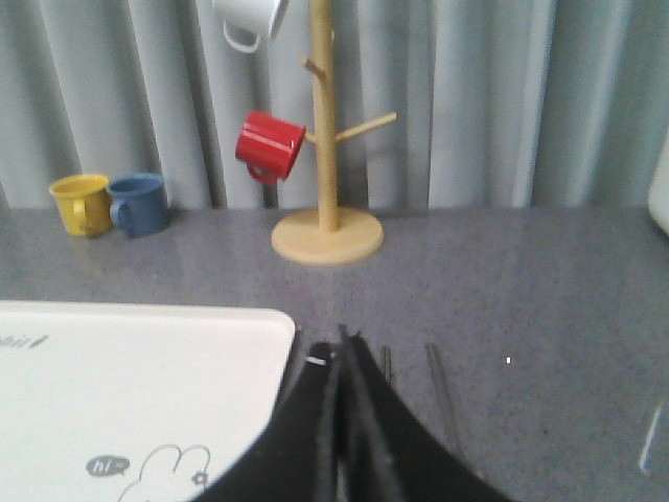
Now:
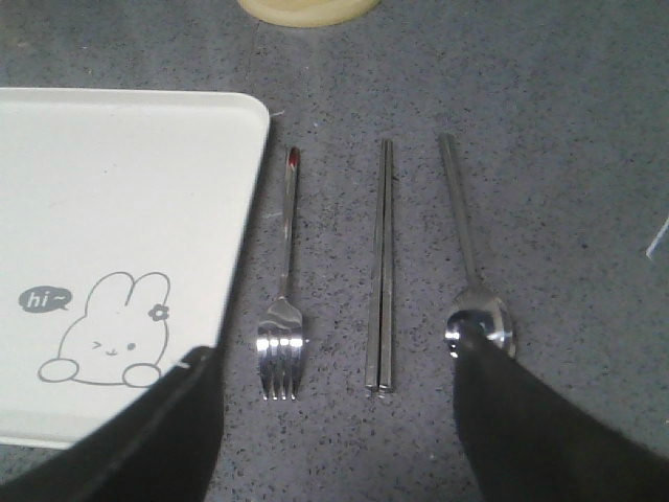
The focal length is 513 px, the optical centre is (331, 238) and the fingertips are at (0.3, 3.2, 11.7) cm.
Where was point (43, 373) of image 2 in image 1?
out of view
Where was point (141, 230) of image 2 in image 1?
[189, 412]
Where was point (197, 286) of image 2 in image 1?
[231, 457]
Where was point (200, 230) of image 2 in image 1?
[236, 413]
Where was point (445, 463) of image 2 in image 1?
out of view
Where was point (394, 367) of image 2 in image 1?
out of view
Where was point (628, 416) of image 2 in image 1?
out of view
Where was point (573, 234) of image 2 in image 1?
[535, 422]
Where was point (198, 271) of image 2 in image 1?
[233, 445]
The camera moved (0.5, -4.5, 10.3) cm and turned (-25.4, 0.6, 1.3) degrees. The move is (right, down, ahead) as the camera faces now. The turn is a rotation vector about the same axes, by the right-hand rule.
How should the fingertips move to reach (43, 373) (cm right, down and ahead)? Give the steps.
In image 1: out of view, so can't triangulate
Depth: about 28.1 cm
Right of the camera: about -15.6 cm
Down from the camera: about 7.3 cm
From the fingertips = (right, down, depth) - fingertips = (-15.6, 7.3, 28.1) - (0.3, 3.2, 11.7) = (-15.9, 4.1, 16.4) cm
Between the fingers? no
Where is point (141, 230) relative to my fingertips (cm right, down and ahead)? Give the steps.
In image 1: (189, 412)
Lens distortion: small
Without the rotation = (189, 412) rotated by (25.4, -0.6, -1.3) degrees = (191, 181)
Shift in x = 191 - 141 = 50 px
Pixels from centre = 191 - 331 = -140 px
Depth = (focal length * move right - pixels from centre * move ahead) / shift = (513 * 0.5 - (-140) * 10.3) / 50 = (256.5 - (-1442)) / 50 = 1698.5 / 50 = 34.0 cm
Right of the camera = (x - centre x) * depth / focal length = (141 - 331) * 34.0 / 513 = -12.6 cm
Down from the camera = (y - centre y) * depth / focal length = (230 - 238) * 34.0 / 513 = -0.5 cm
From the fingertips = (right, down, depth) - fingertips = (-12.6, -0.5, 34.0) - (0.3, 3.2, 11.7) = (-12.9, -3.7, 22.3) cm
Between the fingers? no
